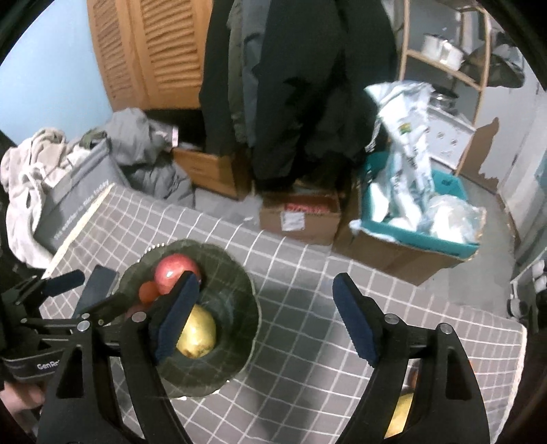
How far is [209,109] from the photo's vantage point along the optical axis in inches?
20.09

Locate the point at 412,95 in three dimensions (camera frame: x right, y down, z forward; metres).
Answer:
(0.334, -0.284, 0.325)

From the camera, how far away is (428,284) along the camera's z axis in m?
0.622

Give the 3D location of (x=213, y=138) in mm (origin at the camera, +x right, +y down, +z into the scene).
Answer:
(-146, -238, 561)

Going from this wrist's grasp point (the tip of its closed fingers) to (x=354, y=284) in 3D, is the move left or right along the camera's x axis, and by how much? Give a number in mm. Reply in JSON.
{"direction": "right", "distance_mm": 43}

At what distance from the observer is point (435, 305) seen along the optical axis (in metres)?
0.242

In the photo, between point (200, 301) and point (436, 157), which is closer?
point (200, 301)

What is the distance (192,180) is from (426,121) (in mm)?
928

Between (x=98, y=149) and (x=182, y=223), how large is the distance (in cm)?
34.2

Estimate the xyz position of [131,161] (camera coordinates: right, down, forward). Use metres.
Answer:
(-0.501, -0.223, 0.656)

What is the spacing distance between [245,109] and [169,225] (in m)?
0.313

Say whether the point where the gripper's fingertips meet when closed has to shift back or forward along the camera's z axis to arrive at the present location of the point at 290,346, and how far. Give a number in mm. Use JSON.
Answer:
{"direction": "forward", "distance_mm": 108}

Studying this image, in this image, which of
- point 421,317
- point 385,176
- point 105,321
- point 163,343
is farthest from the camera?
point 385,176

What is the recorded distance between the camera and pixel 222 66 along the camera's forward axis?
0.405m

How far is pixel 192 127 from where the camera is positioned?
2.942 ft

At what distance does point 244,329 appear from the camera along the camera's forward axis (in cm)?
26.9

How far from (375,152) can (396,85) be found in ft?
0.758

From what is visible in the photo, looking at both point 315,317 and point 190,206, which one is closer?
point 315,317

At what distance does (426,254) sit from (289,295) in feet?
1.230

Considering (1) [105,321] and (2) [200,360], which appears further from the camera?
(2) [200,360]

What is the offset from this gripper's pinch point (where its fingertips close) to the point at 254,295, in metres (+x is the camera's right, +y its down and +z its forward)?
(-0.014, 0.058, 0.125)

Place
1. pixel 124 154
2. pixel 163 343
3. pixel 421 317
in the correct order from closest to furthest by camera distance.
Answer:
pixel 163 343, pixel 421 317, pixel 124 154

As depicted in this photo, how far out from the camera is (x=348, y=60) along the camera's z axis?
1.075 feet

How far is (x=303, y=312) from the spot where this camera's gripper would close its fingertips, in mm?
172

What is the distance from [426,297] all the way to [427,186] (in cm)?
30.4

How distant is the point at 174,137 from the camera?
0.831 m

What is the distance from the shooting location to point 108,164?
449mm
